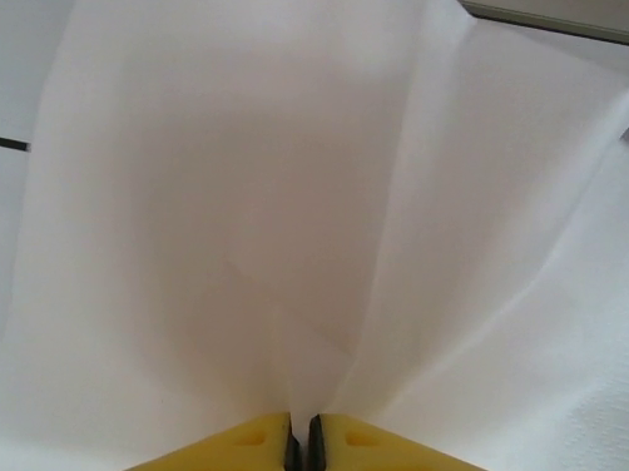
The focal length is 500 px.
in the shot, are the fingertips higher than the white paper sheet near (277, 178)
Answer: no
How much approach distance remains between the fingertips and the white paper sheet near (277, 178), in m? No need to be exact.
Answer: around 0.12 metres
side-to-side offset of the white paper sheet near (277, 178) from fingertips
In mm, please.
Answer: 11 millimetres left
